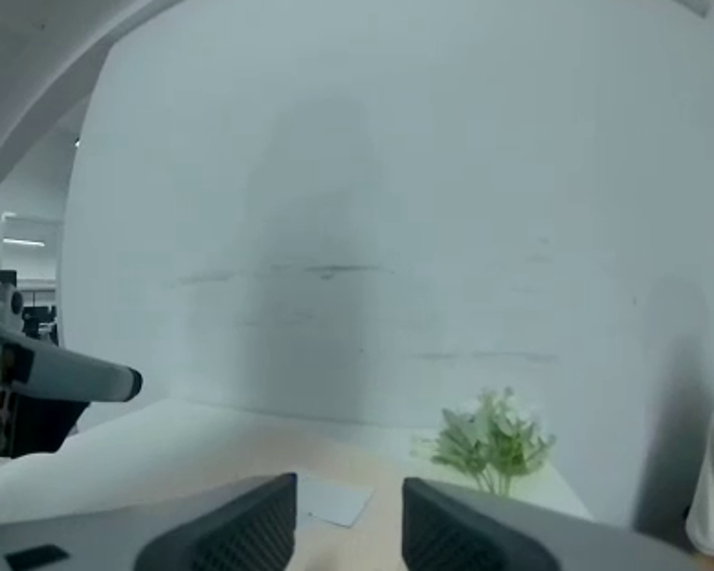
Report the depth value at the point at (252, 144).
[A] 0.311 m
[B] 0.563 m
B
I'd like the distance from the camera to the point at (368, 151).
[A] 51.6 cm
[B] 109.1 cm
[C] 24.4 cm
A
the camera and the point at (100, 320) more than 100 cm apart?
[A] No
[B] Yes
A
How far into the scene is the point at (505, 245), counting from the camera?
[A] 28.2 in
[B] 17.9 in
B
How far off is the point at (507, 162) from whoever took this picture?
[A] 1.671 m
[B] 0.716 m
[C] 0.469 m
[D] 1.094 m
C
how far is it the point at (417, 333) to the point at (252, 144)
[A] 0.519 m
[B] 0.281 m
A
